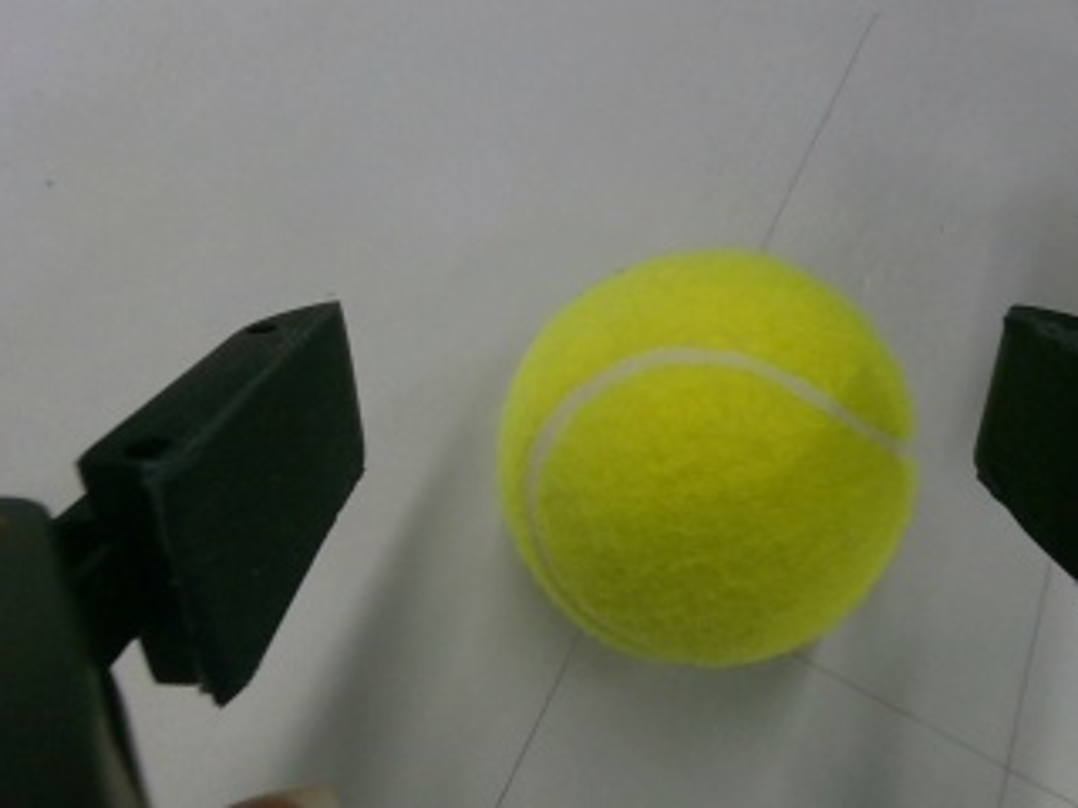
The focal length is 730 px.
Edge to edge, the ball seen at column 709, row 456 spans 58 mm.
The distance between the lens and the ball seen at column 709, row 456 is 93 mm.
